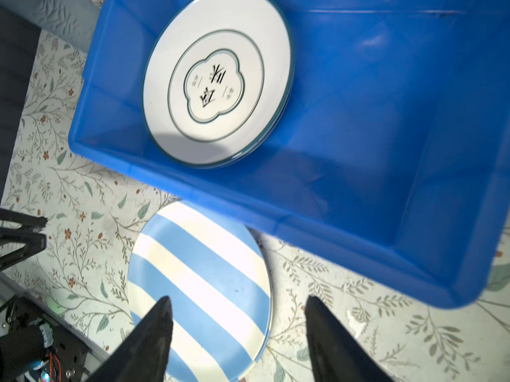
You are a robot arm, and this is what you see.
Q1. Are the jaws located left of the blue-white striped plate @ column 200, row 274 in this frame?
[A] Yes
[B] No
A1. [B] No

Q2. Considering only down and up in the image, which one brings the gripper closer to the black-emblem plate @ column 216, row 83?
[A] down
[B] up
A2. [B] up

Q3. If the camera-carrying gripper advances 12 cm, do the fingertips travel past the point even with the black-emblem plate @ column 216, row 83?
[A] Yes
[B] No
A3. [B] No

Q4. Considering only the image, should the black-emblem plate @ column 216, row 83 be slid left or right to align with the gripper?
[A] left
[B] right
A4. [B] right

Q5. The black-emblem plate @ column 216, row 83 stays where it is. Does the blue-white striped plate @ column 200, row 274 need to move up or down in the image to get there?
[A] down
[B] up
A5. [B] up

